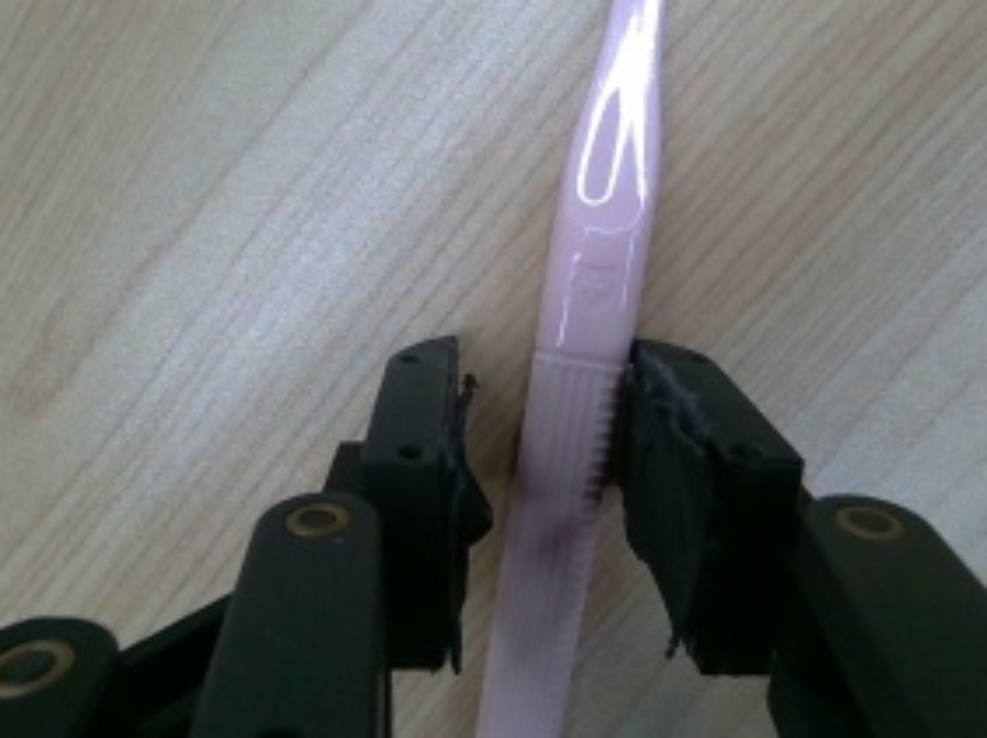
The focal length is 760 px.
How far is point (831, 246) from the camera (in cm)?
10.1
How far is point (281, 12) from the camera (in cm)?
10.0
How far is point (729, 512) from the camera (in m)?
0.070
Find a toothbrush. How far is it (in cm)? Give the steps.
Position in the image: (607, 204)
Endpoints: (531, 385), (614, 399)
Apparent size = √((614 − 531)² + (399 − 385)²) = 84 px
Physical size ≈ 1.1 cm
Distance from the camera = focal length × physical size / apparent size = 760 × 1.1 / 84 = 10.0 cm
